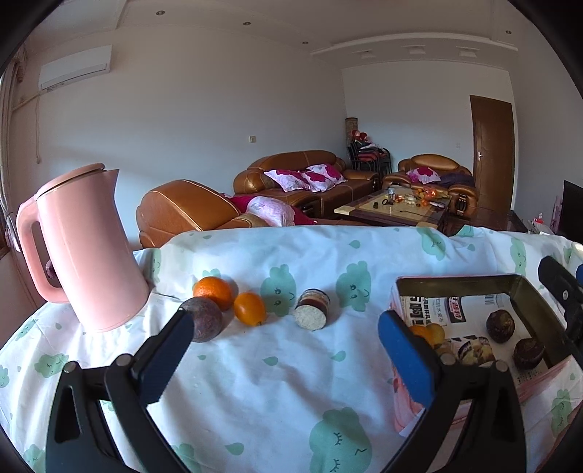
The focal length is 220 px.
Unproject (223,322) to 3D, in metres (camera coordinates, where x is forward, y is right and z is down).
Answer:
(0.239, -0.070, 0.084)

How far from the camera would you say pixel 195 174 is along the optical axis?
2.219 meters

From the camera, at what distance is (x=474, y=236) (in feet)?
0.791

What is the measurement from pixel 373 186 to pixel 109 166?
11.372 feet

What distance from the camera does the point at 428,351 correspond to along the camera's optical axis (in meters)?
0.068

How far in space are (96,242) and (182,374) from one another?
19.4 cm

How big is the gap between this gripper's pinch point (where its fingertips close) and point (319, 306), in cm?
9.1

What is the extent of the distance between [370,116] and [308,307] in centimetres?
473.2

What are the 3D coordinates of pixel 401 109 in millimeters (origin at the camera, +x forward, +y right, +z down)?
(3207, 2220, -2657)

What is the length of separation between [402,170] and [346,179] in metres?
1.160

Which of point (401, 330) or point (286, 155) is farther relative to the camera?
point (286, 155)

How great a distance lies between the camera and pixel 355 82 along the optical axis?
11.555ft

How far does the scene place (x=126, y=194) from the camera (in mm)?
1721

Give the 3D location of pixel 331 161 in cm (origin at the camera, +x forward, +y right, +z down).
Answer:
(339.0, 75.4, -143.7)

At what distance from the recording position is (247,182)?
96.00 inches

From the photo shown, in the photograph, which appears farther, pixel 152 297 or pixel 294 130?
pixel 294 130

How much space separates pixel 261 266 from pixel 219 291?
0.213ft

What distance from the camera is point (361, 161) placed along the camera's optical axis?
3.678 metres

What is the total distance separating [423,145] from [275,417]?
4517mm

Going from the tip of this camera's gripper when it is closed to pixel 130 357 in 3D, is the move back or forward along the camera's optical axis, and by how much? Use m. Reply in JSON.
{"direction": "back", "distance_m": 0.069}

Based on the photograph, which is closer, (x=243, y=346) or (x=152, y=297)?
(x=243, y=346)

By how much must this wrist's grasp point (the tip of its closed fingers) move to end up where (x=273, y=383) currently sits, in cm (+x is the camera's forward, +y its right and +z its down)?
(3.4, -1.0, 8.0)

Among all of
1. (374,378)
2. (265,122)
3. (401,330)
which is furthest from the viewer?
(265,122)

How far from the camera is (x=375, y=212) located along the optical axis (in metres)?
1.551

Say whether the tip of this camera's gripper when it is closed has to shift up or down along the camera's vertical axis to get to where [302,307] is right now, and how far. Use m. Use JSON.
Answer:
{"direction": "down", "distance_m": 0.023}

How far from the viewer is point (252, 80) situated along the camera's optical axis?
2.338 m

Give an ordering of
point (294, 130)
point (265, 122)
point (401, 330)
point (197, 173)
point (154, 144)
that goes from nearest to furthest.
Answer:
point (401, 330) < point (154, 144) < point (197, 173) < point (265, 122) < point (294, 130)
